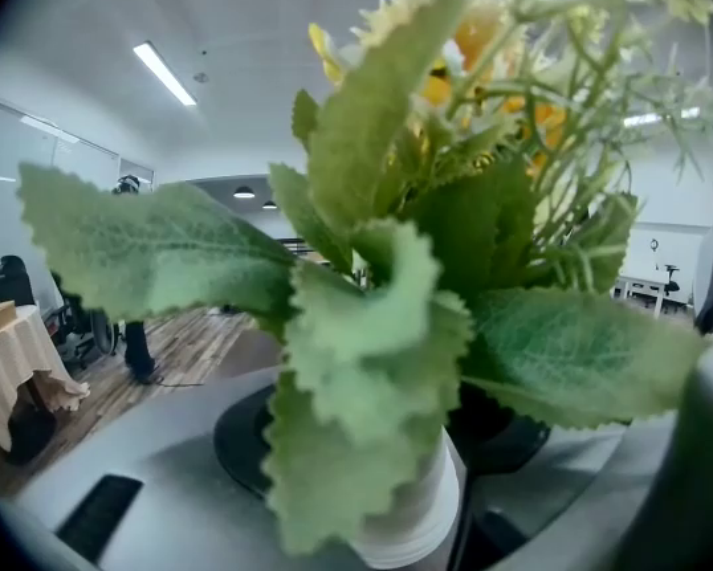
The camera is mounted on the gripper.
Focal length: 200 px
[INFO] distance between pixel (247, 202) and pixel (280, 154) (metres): 2.04
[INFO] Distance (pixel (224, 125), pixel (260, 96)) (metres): 0.75
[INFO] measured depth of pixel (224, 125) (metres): 2.40
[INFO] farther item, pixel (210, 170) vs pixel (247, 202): pixel (247, 202)
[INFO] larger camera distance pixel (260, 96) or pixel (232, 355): pixel (260, 96)
